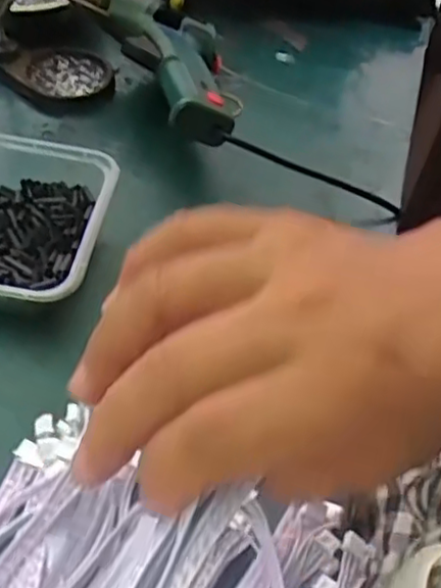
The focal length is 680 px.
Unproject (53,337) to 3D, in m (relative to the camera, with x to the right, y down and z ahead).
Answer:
(-0.089, 0.023, 0.359)

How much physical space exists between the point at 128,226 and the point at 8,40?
0.18 metres

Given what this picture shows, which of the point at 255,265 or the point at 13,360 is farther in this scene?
the point at 13,360

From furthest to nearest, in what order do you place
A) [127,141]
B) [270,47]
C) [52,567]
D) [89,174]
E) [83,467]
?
[270,47] > [127,141] > [89,174] > [52,567] > [83,467]

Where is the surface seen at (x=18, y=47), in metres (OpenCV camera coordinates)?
(-0.146, -0.179, 0.476)

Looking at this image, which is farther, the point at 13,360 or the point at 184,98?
the point at 184,98

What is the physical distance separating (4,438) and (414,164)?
2.445ft

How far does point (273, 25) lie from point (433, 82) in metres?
0.33

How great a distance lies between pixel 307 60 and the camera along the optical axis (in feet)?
1.71

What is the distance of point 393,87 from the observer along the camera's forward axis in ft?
1.67

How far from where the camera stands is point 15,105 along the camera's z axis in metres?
0.46

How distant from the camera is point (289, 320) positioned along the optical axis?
0.18 m

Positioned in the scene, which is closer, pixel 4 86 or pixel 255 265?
pixel 255 265

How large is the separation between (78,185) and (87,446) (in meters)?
0.23

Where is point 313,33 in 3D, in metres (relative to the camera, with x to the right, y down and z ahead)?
(0.075, -0.210, 0.538)

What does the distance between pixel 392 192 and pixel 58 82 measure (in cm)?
24.5

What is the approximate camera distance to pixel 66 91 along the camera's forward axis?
18.45 inches

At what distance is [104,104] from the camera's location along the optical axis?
466 mm

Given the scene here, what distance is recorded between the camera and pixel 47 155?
0.39 m

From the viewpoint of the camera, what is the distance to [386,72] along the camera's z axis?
0.52 metres

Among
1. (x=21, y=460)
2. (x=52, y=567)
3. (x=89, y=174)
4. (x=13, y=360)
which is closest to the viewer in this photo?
(x=52, y=567)

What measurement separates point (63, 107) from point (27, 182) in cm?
9.2

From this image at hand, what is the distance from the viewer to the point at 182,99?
1.310 ft
